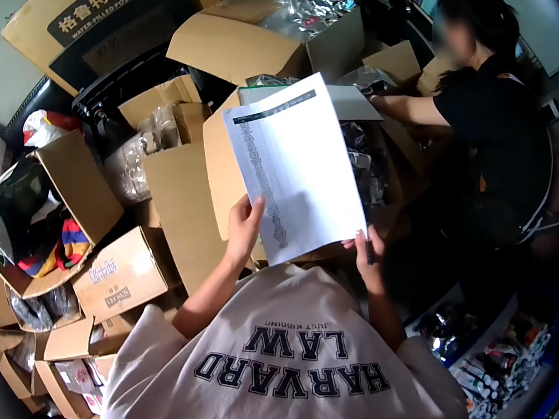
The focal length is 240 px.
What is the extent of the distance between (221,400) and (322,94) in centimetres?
42.6

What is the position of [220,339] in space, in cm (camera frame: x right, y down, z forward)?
(-6.7, 15.2, 24.0)

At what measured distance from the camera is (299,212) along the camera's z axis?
433 mm

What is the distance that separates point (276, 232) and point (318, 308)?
14.8 cm

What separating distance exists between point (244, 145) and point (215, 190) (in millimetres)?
180

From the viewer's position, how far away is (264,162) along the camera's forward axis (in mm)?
419

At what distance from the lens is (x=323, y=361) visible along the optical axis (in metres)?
0.221

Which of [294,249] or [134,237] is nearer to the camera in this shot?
[294,249]

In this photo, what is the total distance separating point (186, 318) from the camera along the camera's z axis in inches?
12.90

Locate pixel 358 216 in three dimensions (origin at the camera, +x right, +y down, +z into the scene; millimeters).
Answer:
(137, 12, 397)

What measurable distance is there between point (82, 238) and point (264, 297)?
70.0 cm

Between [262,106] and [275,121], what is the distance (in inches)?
1.56

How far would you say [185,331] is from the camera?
1.024 feet

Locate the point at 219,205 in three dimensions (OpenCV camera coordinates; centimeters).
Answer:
(-14.0, -0.9, 54.6)

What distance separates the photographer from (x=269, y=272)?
1.358 ft

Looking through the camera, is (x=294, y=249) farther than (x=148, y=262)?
No

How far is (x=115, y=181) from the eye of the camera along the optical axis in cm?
68.9

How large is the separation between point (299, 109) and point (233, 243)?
25.2 centimetres

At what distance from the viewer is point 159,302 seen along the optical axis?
2.474ft

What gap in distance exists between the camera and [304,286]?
0.414 metres
